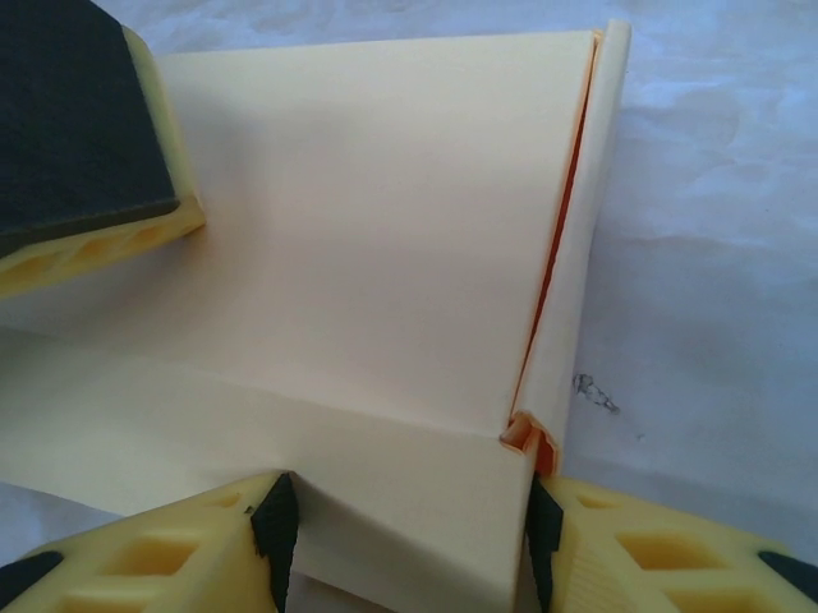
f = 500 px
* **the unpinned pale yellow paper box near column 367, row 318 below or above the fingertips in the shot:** above
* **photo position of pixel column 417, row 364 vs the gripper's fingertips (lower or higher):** higher
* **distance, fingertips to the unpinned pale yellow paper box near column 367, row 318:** 4 centimeters
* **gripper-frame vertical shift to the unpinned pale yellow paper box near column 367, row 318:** up 3 centimeters
